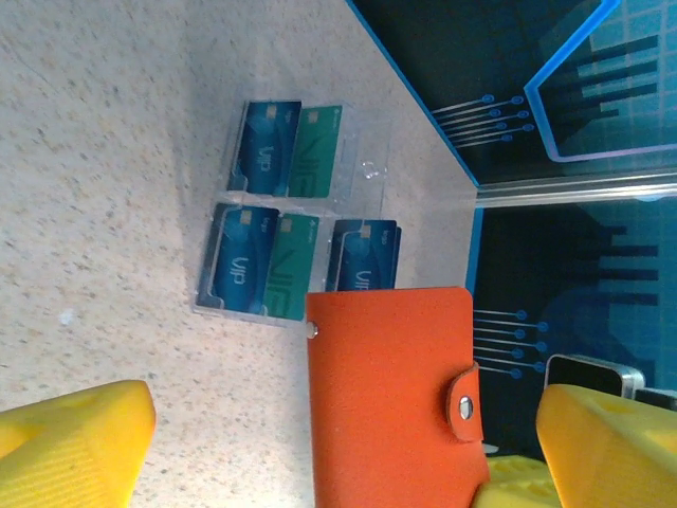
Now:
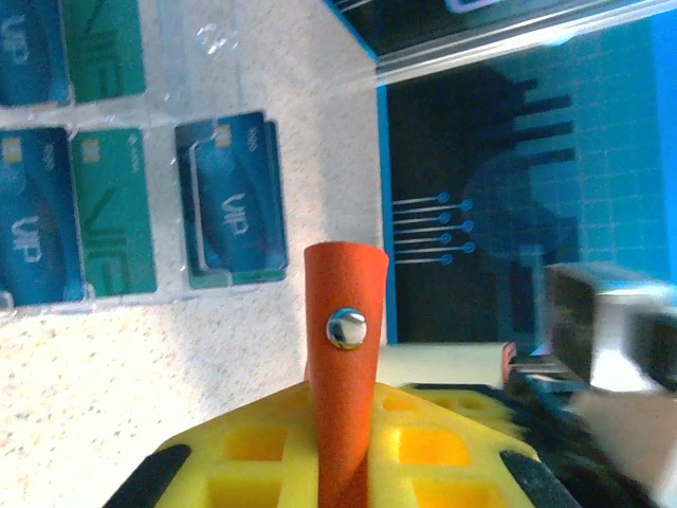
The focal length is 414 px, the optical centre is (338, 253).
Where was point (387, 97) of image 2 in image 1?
[483, 219]
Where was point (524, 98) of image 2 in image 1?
[611, 241]
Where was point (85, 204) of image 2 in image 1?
[274, 256]
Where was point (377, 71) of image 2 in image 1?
[477, 196]
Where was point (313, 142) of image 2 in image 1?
[414, 244]
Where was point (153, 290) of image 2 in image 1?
[300, 319]
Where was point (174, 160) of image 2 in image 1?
[330, 240]
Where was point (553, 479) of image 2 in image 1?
on the gripper
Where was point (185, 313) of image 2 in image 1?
[298, 349]
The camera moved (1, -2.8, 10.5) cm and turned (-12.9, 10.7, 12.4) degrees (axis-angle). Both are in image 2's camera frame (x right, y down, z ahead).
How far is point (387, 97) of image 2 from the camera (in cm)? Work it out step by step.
Match in image 1: (483, 219)
Lens distortion: small
With the camera's turn undone = (483, 219) rotated by (12.9, -10.7, -12.4) degrees = (385, 103)
Parallax in y = 103 - 97 = 6 px, too small to triangulate
Depth: about 79.5 cm
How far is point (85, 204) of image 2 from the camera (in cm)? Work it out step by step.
Match in image 1: (274, 256)
Lens distortion: small
With the camera's turn undone = (274, 256) rotated by (12.9, -10.7, -12.4) degrees = (181, 183)
Parallax in x = 181 - 85 = 96 px
Pixels from centre = 181 - 338 = -157 px
Depth = (focal length * move right - pixels from centre * move ahead) / parallax = (414 * 1 - (-157) * 10.5) / 96 = (414 - (-1648.5)) / 96 = 2062.5 / 96 = 21.5 cm
